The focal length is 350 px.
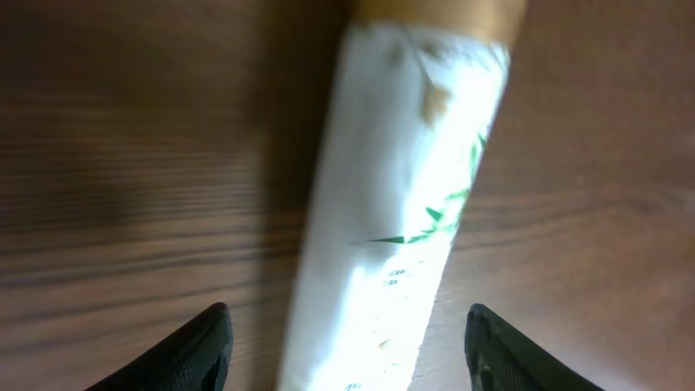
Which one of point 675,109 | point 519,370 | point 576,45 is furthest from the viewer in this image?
point 675,109

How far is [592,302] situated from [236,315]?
0.27 m

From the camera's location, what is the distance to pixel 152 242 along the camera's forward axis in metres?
0.12

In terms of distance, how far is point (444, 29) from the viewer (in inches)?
4.08

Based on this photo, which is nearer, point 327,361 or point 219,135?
point 219,135

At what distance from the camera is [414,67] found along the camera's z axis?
106mm

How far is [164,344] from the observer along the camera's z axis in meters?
0.07

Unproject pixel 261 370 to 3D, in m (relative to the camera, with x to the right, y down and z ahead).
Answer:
(-0.036, 0.076, 0.151)

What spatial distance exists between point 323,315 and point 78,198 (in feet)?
0.30

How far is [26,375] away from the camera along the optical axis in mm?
112

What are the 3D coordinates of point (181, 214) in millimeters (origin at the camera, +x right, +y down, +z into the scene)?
(-55, 7, 120)

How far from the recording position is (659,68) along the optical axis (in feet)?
0.72

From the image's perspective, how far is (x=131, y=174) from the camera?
110 mm

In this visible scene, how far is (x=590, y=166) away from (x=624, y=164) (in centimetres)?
3.8

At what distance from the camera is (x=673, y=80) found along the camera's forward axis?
230mm

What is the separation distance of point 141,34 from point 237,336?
0.11 m

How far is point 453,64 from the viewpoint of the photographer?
10.7 cm

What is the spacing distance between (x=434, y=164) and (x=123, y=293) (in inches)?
4.46

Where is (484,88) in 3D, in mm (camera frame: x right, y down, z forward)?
(46, -35, 115)

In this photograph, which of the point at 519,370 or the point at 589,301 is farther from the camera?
the point at 589,301

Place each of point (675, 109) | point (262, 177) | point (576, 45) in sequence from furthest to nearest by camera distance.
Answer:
point (675, 109) > point (576, 45) > point (262, 177)

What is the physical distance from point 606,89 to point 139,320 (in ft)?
0.85

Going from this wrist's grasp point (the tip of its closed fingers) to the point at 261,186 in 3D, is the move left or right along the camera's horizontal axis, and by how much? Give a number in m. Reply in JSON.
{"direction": "left", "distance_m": 0.030}

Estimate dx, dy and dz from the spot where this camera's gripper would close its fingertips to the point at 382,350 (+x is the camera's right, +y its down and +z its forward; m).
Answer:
(0.015, 0.027, 0.044)

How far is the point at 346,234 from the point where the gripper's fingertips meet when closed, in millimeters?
38

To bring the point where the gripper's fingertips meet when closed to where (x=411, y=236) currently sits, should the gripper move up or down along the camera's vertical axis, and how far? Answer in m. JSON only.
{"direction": "up", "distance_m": 0.020}

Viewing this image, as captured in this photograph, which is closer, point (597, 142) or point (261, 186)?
point (261, 186)
